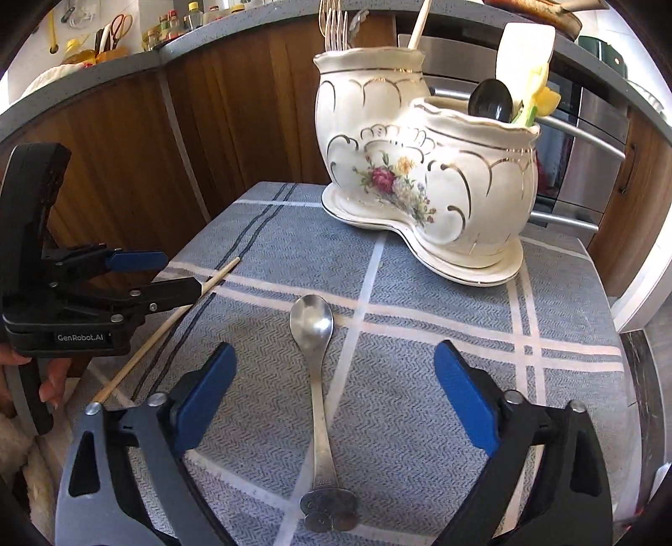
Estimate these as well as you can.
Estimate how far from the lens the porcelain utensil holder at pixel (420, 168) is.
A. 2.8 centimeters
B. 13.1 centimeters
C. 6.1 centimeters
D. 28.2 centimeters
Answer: B
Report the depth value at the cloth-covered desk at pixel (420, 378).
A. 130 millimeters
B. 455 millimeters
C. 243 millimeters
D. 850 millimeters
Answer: A
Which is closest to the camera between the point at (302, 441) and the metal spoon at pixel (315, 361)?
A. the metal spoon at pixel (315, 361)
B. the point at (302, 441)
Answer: B
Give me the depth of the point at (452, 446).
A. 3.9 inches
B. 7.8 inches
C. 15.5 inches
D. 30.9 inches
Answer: A
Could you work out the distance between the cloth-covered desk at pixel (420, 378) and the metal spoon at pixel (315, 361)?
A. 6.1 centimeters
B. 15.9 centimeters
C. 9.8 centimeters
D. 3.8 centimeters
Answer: A
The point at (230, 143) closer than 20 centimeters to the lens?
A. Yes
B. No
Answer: B
